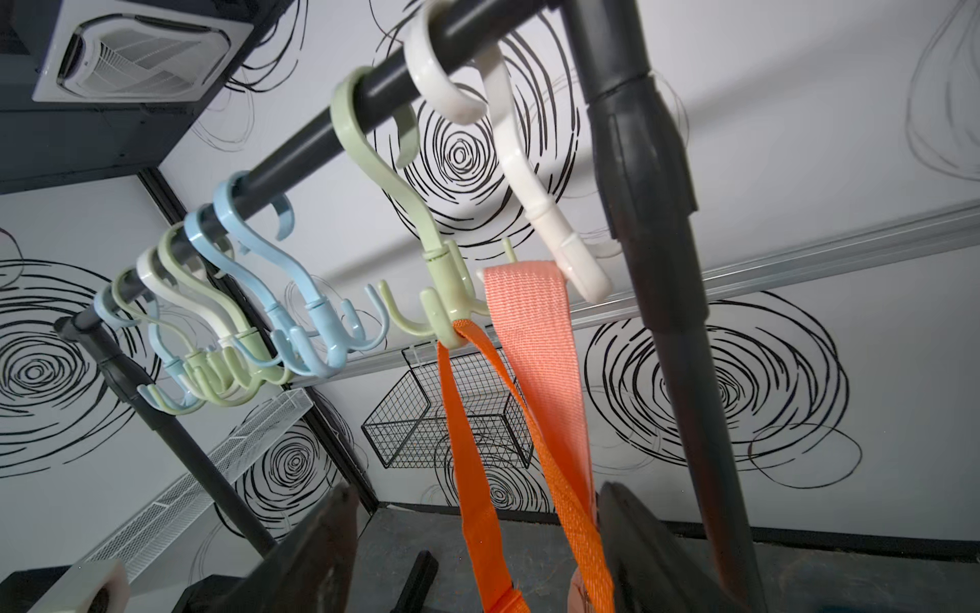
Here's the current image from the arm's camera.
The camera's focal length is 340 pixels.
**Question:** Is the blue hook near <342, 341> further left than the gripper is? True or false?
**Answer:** true

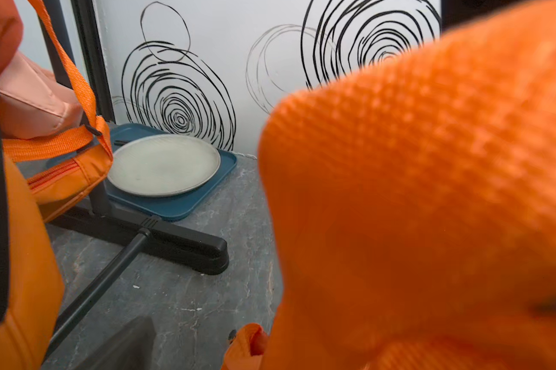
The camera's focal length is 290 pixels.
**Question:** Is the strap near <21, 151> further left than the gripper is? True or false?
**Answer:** true

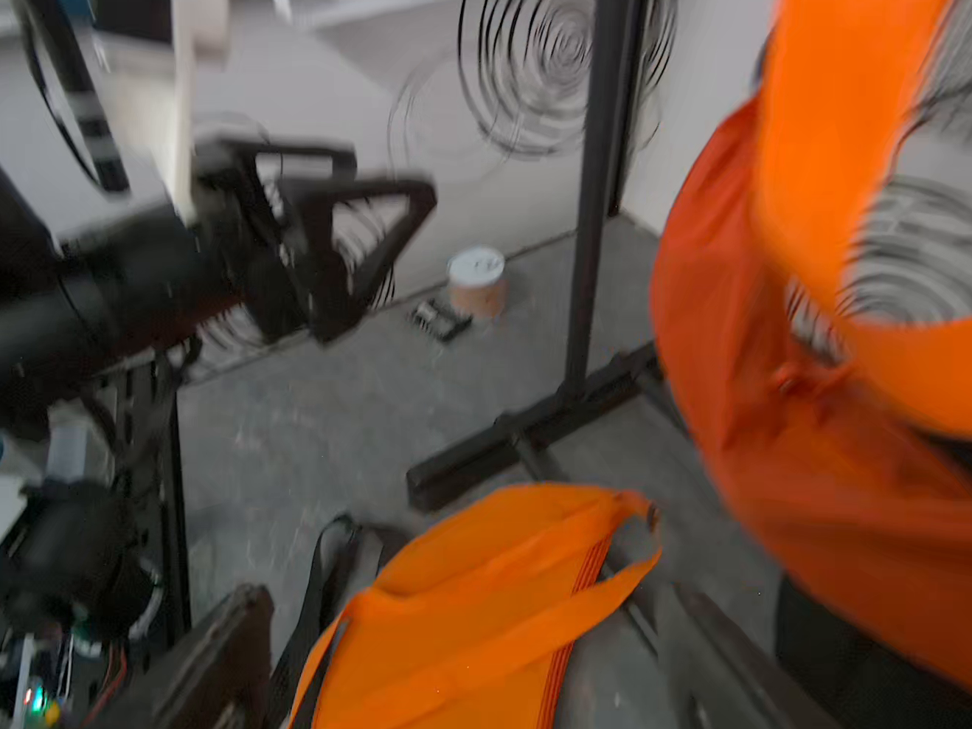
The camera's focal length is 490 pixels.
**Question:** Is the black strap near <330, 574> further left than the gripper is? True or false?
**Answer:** true

